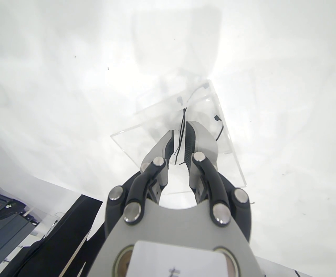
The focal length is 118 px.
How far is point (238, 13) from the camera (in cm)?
7.9
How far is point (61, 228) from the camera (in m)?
0.577
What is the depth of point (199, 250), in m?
0.049
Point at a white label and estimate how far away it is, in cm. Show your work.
Position in the image: (178, 258)
Edges: (130, 259), (226, 259)
Size in pixels = 226 - 130 = 96 px
Physical size ~ 3.8 cm
Distance from the camera = focal length * physical size / size in pixels = 118 * 3.8 / 96 = 4.7 cm
